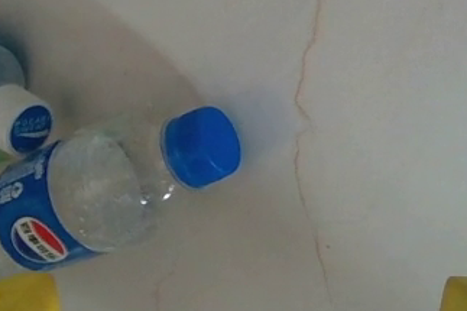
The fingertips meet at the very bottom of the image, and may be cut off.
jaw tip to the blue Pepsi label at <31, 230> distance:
179 millimetres
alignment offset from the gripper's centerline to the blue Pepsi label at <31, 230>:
Left 94 millimetres, down 89 millimetres
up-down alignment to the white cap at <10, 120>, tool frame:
Down 55 millimetres
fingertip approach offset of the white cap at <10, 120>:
162 millimetres
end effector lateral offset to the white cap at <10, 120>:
Left 111 millimetres
